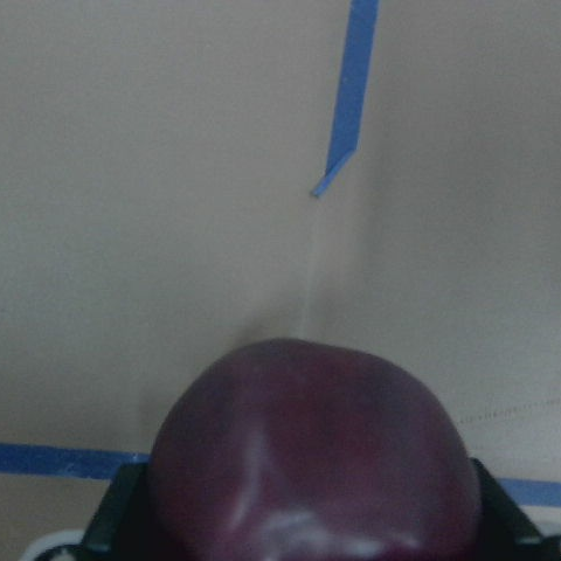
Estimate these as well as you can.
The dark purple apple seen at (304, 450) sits 0.028 m from the gripper's fingertips.
